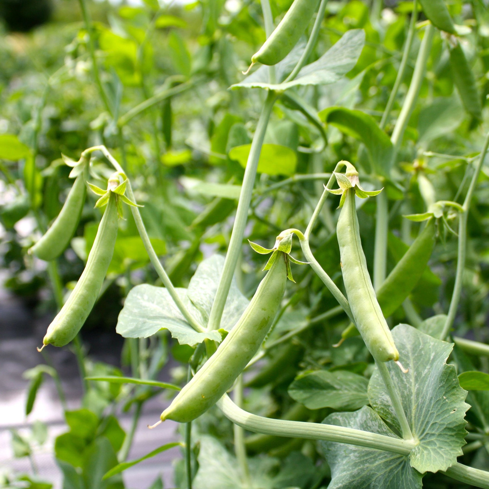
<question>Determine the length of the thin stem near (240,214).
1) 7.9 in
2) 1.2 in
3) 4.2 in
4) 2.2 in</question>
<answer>3)</answer>
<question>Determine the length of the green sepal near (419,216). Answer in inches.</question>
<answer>0.6 in</answer>
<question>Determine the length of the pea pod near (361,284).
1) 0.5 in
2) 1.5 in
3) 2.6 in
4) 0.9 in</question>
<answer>3)</answer>
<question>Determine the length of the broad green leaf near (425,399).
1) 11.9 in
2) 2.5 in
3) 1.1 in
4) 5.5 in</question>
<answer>2)</answer>
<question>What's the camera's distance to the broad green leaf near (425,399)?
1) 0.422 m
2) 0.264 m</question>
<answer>2)</answer>
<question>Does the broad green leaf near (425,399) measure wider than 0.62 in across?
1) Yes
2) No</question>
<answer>1)</answer>
